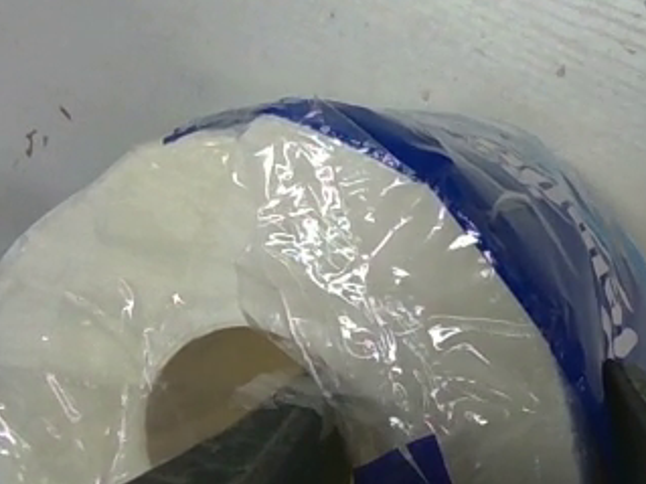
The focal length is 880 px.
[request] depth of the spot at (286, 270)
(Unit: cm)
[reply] Approx. 13.1 centimetres.
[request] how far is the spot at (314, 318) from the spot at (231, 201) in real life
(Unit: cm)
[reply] Approx. 2.2 centimetres.
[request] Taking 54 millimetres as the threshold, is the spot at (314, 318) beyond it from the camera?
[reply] Yes.
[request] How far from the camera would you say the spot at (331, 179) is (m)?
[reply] Approx. 0.128 metres.
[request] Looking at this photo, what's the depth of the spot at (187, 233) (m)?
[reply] Approx. 0.139 metres.
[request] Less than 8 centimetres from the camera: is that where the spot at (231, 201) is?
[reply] No.
